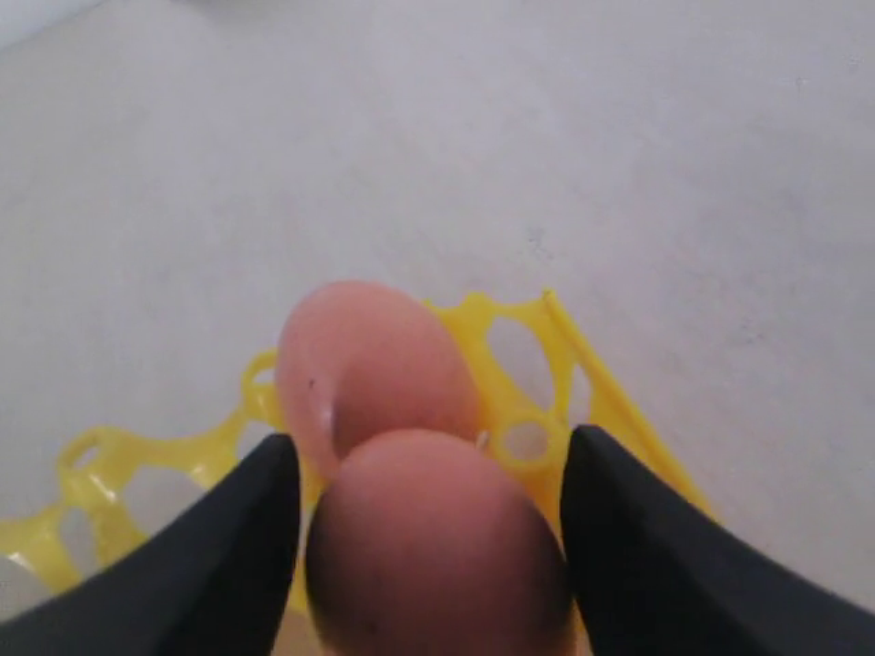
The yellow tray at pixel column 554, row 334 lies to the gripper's right.
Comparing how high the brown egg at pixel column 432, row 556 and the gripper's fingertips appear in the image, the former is lower.
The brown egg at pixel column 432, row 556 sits 1.1 inches from the gripper's fingertips.
